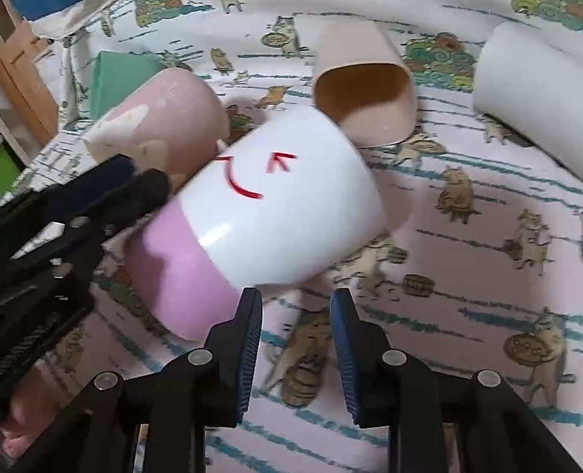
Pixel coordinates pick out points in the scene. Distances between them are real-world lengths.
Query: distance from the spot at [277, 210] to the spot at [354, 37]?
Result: 0.164 m
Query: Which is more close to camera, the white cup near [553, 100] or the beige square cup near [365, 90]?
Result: the white cup
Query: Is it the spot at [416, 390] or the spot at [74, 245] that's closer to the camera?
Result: the spot at [416, 390]
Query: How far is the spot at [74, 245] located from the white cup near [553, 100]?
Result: 0.265 m
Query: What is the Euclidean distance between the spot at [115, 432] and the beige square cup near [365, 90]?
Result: 0.263 m
